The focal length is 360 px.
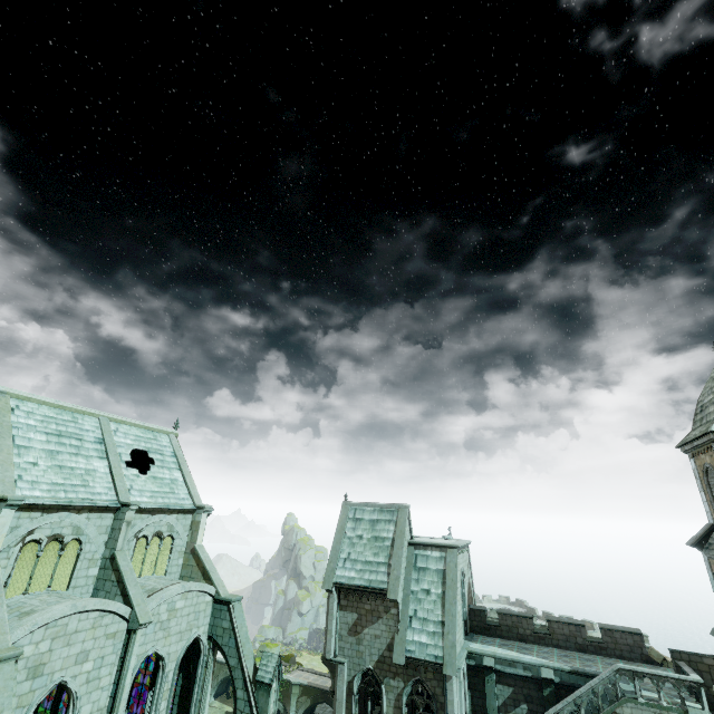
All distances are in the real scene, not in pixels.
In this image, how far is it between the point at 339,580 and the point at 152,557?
13.8 m

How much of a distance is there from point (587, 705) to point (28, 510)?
31.0 m

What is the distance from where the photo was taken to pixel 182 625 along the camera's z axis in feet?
67.3

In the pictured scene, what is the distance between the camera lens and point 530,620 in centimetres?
2544

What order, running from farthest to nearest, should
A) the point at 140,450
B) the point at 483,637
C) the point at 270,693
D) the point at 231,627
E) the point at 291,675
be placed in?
the point at 291,675 > the point at 140,450 > the point at 483,637 > the point at 231,627 > the point at 270,693

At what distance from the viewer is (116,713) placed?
53.7 feet

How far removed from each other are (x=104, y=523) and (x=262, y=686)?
502 inches

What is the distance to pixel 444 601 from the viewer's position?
23109 millimetres

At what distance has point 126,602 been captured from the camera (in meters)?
18.3

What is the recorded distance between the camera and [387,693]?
71.1ft

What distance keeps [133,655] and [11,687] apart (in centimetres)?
563

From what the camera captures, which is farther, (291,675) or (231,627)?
(291,675)

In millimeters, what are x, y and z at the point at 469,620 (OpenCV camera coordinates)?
(8426, 19828, 26828)

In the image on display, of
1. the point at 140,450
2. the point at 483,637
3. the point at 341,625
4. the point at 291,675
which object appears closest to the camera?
the point at 341,625

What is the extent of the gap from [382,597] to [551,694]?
10.8 meters

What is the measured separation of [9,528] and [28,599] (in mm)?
3400

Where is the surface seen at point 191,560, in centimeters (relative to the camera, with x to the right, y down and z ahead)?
(-1138, 1398, 2452)

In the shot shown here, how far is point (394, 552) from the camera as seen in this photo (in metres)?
24.9

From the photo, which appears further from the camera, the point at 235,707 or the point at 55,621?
the point at 235,707

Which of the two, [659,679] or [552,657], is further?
[552,657]

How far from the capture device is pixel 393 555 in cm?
2480

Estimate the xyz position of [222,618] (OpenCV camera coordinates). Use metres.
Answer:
(-8.25, 16.06, 21.92)

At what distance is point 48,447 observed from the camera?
67.1 ft
